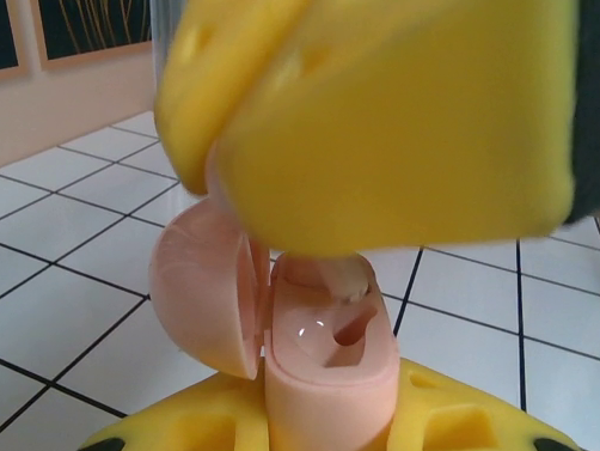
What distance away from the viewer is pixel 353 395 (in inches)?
2.46

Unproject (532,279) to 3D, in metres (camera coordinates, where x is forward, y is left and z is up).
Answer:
(0.469, -0.234, -0.054)

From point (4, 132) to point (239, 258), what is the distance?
2.032 feet

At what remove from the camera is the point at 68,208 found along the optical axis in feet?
1.658

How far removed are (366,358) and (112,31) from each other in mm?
743

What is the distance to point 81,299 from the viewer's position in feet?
1.273

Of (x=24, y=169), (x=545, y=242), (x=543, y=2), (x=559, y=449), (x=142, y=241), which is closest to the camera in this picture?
(x=543, y=2)

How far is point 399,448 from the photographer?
61mm

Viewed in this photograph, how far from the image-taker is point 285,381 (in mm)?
64

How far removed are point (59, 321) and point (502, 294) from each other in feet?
1.258

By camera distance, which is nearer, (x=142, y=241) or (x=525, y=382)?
(x=525, y=382)

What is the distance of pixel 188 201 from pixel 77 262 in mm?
150

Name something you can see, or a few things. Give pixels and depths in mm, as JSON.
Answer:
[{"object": "earbud", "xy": [336, 275], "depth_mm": 81}, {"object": "charging case", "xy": [320, 410], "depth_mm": 63}]

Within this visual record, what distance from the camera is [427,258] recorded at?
484 mm

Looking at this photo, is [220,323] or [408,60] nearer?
[408,60]

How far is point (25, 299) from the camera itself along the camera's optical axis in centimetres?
38.1

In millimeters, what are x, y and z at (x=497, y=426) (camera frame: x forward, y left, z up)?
(65, -27, -28)

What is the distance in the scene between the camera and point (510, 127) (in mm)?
44
